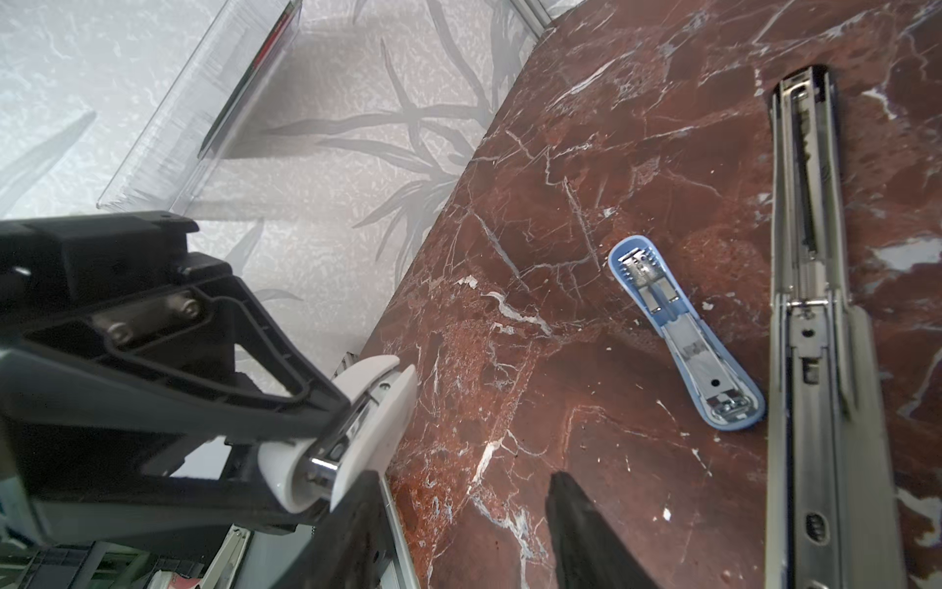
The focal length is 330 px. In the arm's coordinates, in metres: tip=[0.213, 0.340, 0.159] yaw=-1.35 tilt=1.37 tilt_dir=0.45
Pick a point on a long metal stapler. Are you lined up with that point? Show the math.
Long metal stapler: at (832, 530)
Where the gripper would land if lowered vertically: (680, 557)
Gap right in the picture ≈ 0.062 m
Gap up in the picture ≈ -0.004 m
Picture right, in the arm's axes = (cos(yaw), sin(yaw)) = (cos(-1.35), sin(-1.35)) = (0.219, -0.976)
Picture up, in the arm's axes = (-sin(yaw), cos(yaw)) = (0.976, 0.219)
Move = gap right · picture right + gap up · picture up = 0.062 · (0.219, -0.976) + (-0.004) · (0.976, 0.219) = (0.010, -0.061) m
Target = tip + move = (0.213, 0.340) + (0.010, -0.061) = (0.223, 0.279) m
Length of the move = √(0.010² + (-0.061)²) = 0.062 m
Lined up (within 0.02 m)? 0.062 ≥ 0.02, so no
